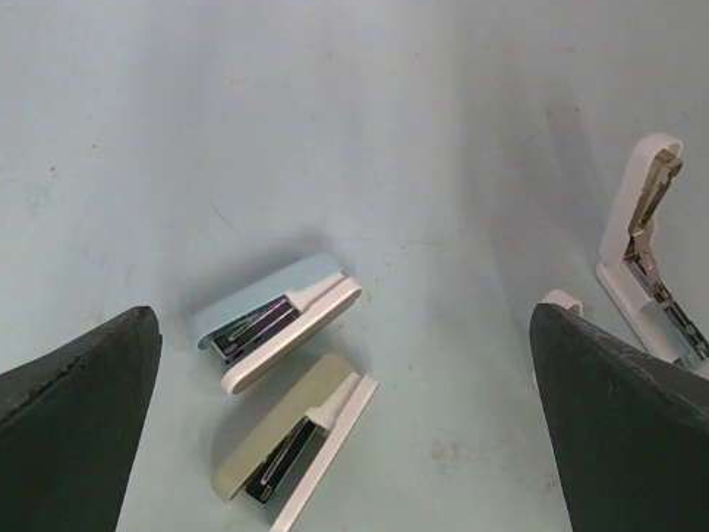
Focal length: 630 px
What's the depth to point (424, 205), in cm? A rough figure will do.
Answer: 46 cm or so.
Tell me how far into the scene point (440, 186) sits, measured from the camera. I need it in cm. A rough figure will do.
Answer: About 47 cm from the camera.
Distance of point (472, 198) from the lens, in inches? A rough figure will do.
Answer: Estimated at 19 in.
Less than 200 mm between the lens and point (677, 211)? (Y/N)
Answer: N
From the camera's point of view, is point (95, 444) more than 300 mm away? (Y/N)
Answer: N
